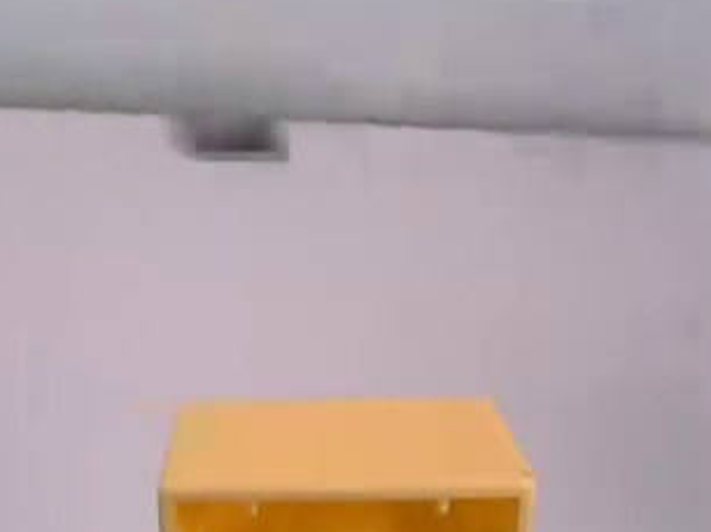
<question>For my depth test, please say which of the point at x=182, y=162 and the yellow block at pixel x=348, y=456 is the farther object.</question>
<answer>the point at x=182, y=162</answer>
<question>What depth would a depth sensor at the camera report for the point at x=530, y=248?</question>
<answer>around 582 millimetres</answer>
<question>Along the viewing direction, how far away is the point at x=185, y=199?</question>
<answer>around 464 millimetres</answer>
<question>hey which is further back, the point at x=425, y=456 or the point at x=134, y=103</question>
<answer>the point at x=134, y=103</answer>
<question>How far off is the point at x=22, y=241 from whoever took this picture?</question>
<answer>around 401 millimetres</answer>
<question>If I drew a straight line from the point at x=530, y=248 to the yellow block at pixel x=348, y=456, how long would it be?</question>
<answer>around 512 millimetres</answer>
